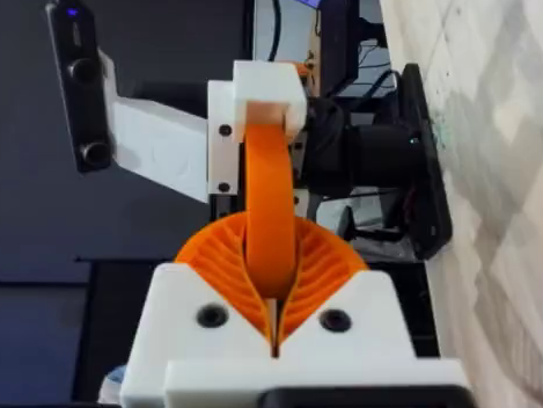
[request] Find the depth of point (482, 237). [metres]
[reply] 0.30
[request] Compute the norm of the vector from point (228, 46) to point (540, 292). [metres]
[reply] 2.15
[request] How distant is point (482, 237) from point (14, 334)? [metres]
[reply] 1.92
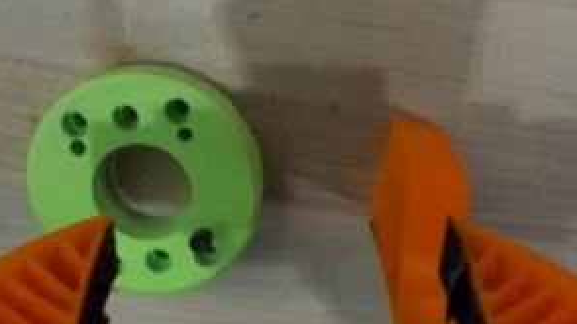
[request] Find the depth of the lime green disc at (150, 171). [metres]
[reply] 0.29
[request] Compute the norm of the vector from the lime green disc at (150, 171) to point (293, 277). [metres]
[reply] 0.08
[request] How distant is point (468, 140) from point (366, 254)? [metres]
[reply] 0.06
